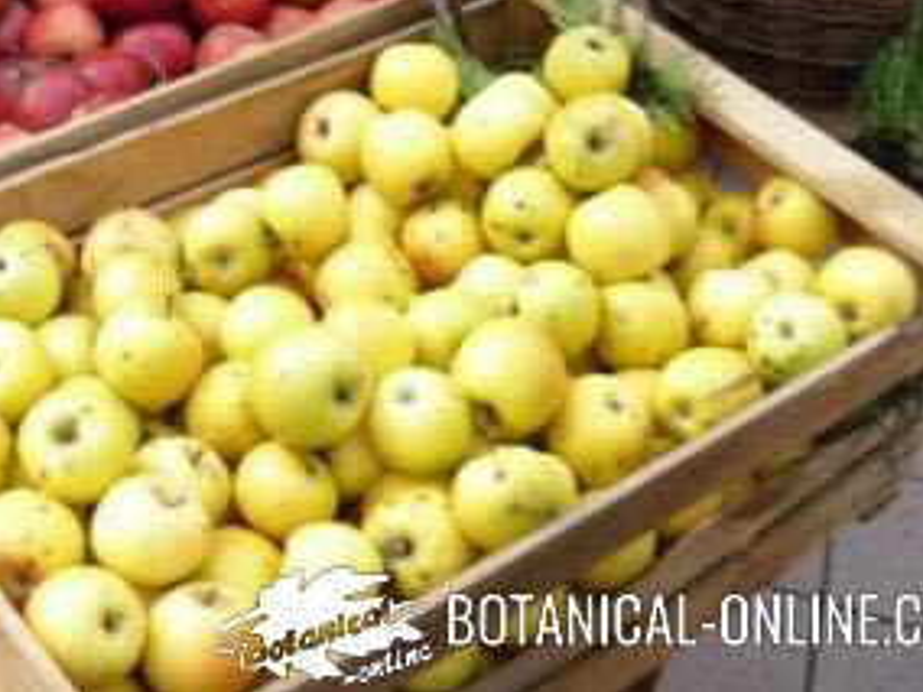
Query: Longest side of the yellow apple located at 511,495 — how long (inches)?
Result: Roughly 2.7 inches
